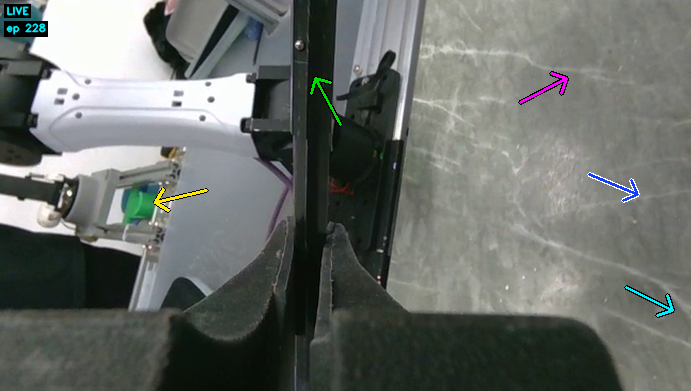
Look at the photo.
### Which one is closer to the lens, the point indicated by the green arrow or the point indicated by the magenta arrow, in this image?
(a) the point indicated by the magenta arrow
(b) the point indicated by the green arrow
b

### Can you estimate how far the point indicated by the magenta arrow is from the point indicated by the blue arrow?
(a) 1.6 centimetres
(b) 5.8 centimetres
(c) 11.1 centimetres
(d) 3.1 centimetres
c

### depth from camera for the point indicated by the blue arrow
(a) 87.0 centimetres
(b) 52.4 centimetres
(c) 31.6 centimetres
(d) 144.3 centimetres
c

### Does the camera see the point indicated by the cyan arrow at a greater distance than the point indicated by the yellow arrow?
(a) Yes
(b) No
b

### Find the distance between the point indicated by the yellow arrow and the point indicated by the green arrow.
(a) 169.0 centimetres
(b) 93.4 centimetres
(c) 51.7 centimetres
b

